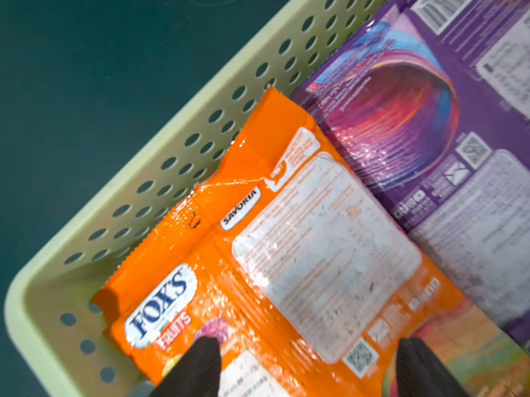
**Robot gripper question: is the basket at pixel [159, 179] more than 6 centimetres from the fingertips in a straight line?**
yes

**Which is it in the photo: is the basket at pixel [159, 179] to the left or to the right of the orange candy bag at pixel [281, 245]?**
left

**Does moving the gripper forward 10 centimetres result in the fingertips stopping short of the orange candy bag at pixel [281, 245]?**
no

